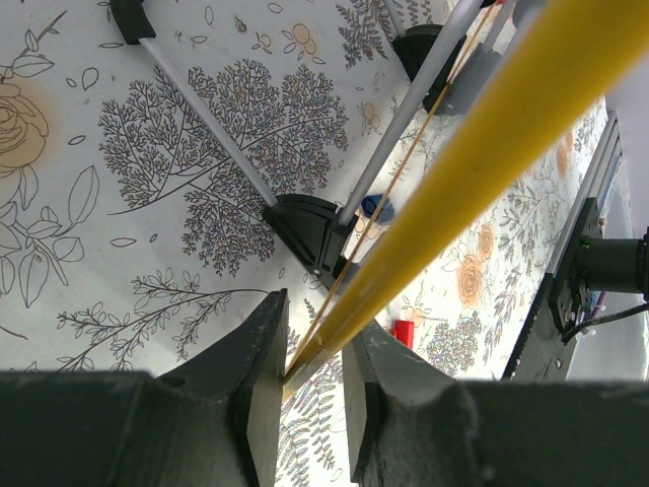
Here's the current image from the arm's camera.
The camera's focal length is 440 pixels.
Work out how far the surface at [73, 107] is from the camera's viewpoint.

14.4 cm

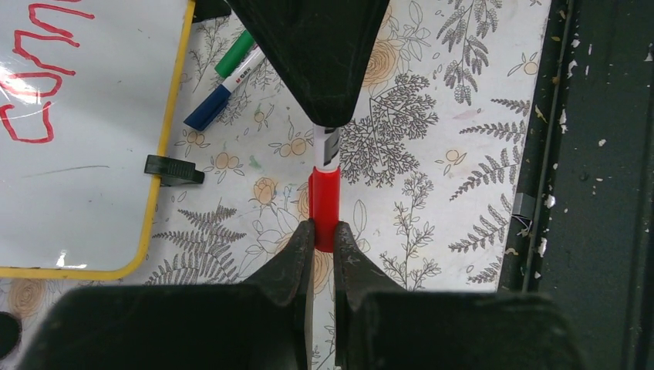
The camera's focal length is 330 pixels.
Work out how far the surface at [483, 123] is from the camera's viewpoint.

20.3 cm

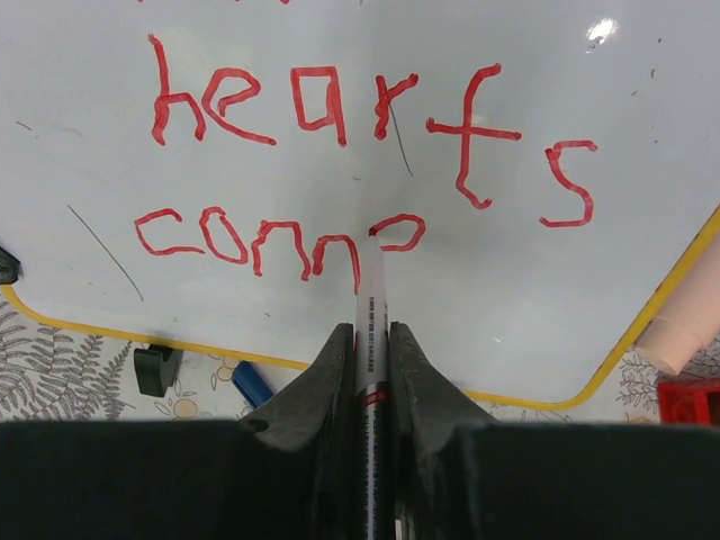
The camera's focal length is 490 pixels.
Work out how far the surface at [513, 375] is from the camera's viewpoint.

23.4 cm

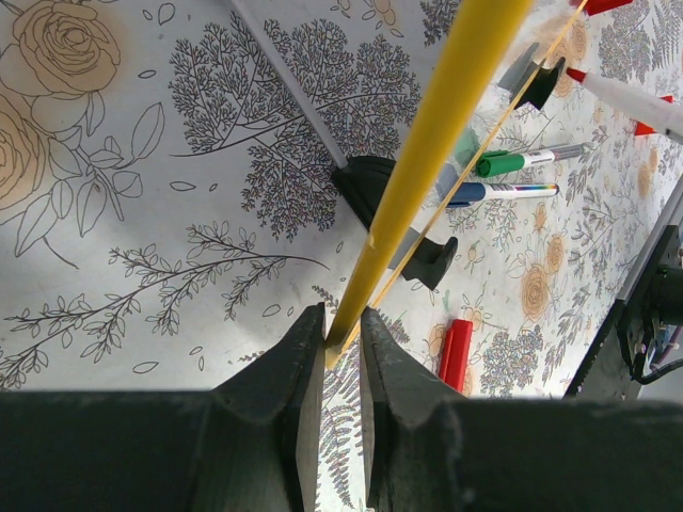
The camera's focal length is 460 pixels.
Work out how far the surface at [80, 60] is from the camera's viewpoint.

13.7 cm

